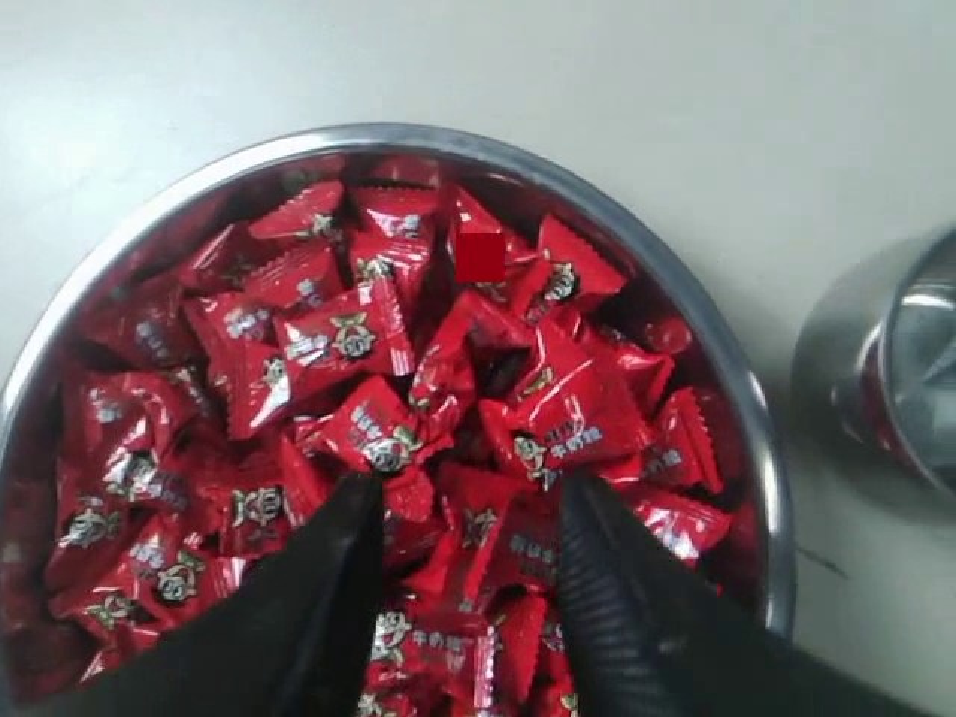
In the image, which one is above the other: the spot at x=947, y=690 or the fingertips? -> the fingertips
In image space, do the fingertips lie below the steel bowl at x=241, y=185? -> yes
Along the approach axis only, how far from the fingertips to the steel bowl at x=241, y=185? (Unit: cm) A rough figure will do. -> 13 centimeters
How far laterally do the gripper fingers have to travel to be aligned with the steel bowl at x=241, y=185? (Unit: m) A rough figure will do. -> 0.07 meters left
